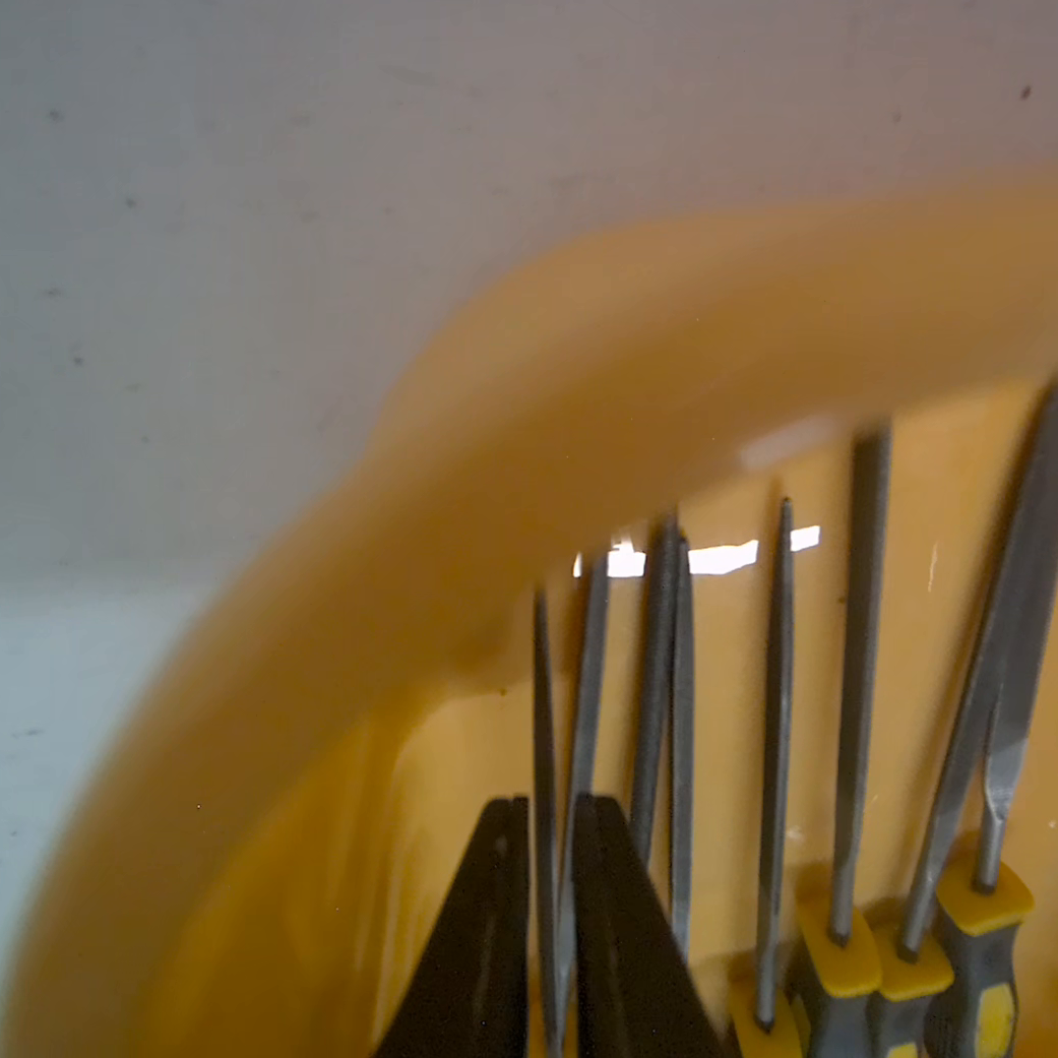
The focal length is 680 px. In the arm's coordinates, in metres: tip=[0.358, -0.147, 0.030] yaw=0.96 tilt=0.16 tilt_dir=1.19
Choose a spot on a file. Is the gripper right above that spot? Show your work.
File: at (548, 689)
Going straight down, the gripper lands at: (541, 720)
Error right in the picture ≈ 0.001 m
Error up in the picture ≈ 0.006 m
Picture right, in the arm's axes = (cos(yaw), sin(yaw)) = (cos(0.96), sin(0.96)) = (0.574, 0.819)
Picture up, in the arm's axes = (-sin(yaw), cos(yaw)) = (-0.819, 0.574)
Move = error right × picture right + error up × picture up = 0.001 × (0.574, 0.819) + 0.006 × (-0.819, 0.574) = (-0.004, 0.004) m
Goal = tip + move = (0.358, -0.147) + (-0.004, 0.004) = (0.354, -0.143) m
Length of the move = √((-0.004)² + 0.004²) = 0.006 m
Lined up (within 0.02 m)? 0.006 < 0.02, so yes
